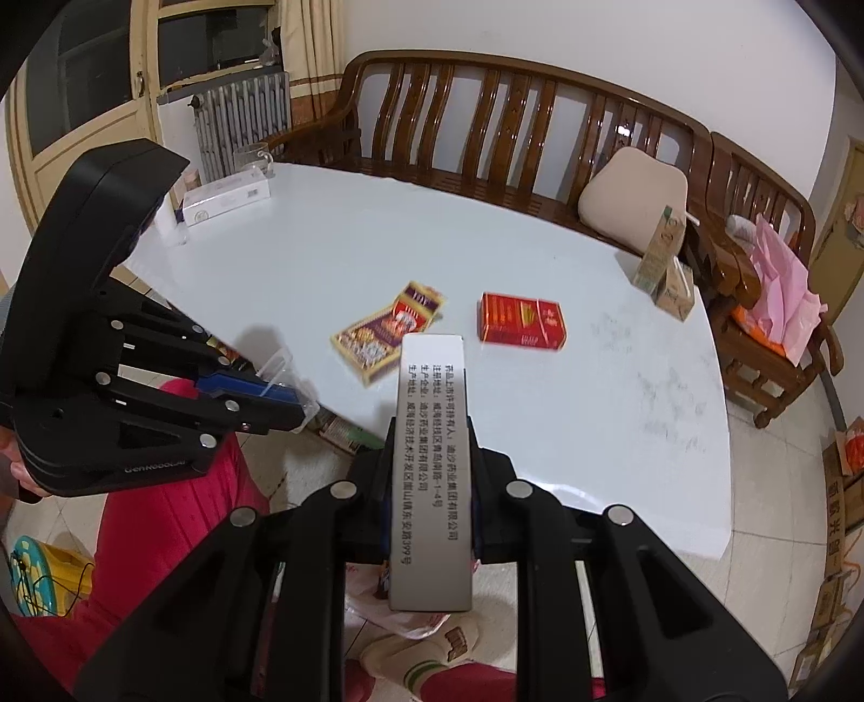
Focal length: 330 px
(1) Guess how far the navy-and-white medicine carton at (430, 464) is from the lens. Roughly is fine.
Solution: 8 cm from the camera.
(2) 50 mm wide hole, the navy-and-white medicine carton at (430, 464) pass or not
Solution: Yes.
